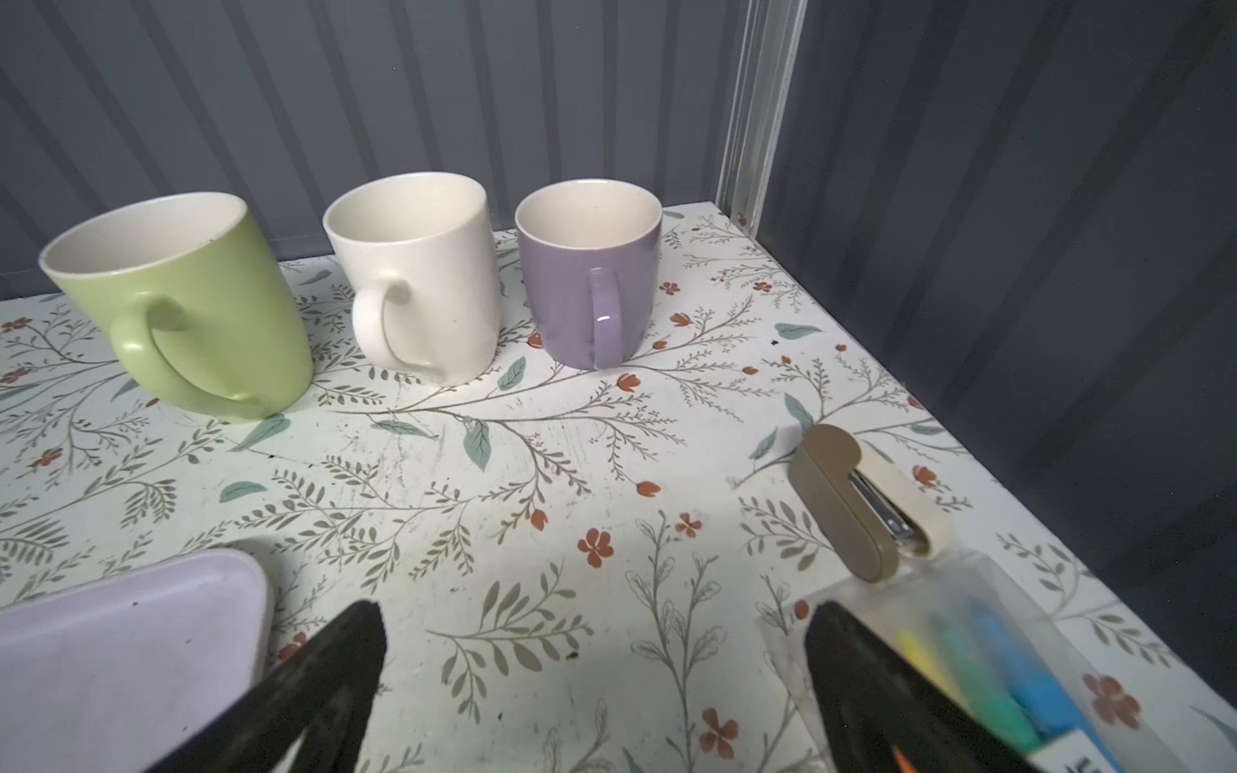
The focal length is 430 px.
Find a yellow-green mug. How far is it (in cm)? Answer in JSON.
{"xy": [169, 272], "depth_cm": 19.4}
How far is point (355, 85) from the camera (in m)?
0.358
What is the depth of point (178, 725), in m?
0.158
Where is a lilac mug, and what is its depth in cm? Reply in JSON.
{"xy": [590, 223], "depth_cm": 29.5}
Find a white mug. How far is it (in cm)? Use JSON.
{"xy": [406, 227], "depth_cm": 26.6}
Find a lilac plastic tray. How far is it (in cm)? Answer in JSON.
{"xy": [135, 653], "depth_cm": 17.4}
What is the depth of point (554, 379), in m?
0.283
